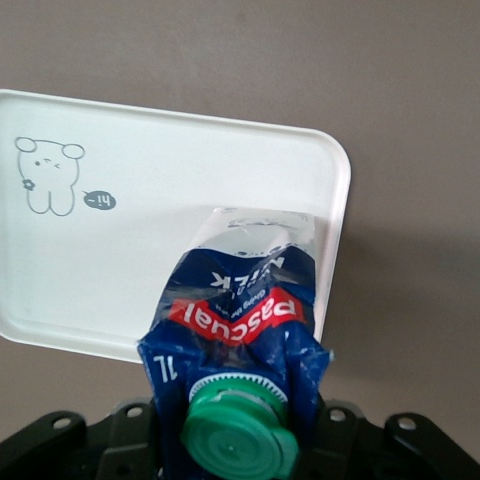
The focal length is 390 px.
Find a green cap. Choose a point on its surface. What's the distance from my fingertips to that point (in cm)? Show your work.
Where the fingertips would meet: pixel (243, 382), depth ~ 16.4 cm
Green cap: pixel (234, 435), depth ~ 10.4 cm
Forward = object depth - fingertip depth = 10.4 - 16.4 = -6.0 cm
Right of the fingertips ~ 0.1 cm
Down from the fingertips ~ -0.7 cm
Total distance = sqrt(forward**2 + right**2 + down**2) = sqrt((-6.0)**2 + 0.1**2 + (-0.7)**2) = 6.0 cm
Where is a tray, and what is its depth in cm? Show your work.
Location: (94, 192)
Edges: (132, 360), (164, 111)
Size in pixels = sqrt((164 - 132)**2 + (360 - 111)**2) = 251 px
Physical size ~ 22.6 cm
Depth = focal length * physical size / size in pixels = 390 * 22.6 / 251 = 35.1 cm
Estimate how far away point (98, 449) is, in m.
0.10
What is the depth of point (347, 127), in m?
0.30
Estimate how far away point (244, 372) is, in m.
0.11
